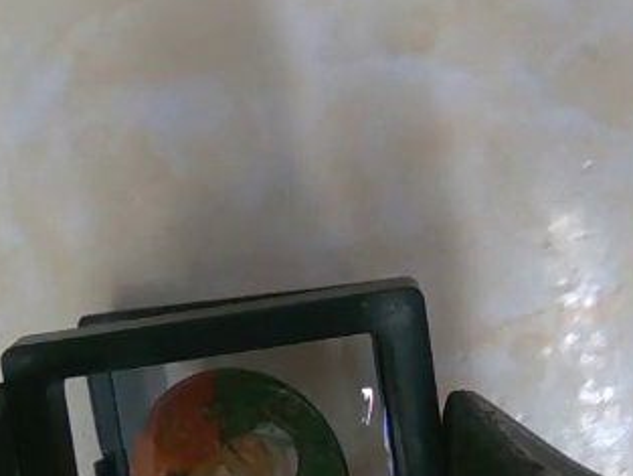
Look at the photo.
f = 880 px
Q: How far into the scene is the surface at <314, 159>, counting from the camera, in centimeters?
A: 18.0
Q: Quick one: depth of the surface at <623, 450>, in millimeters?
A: 179
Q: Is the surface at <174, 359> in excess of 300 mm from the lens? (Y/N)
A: N.
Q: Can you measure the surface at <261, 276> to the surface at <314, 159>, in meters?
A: 0.026
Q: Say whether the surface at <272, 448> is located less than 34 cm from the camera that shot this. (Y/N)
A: Y.
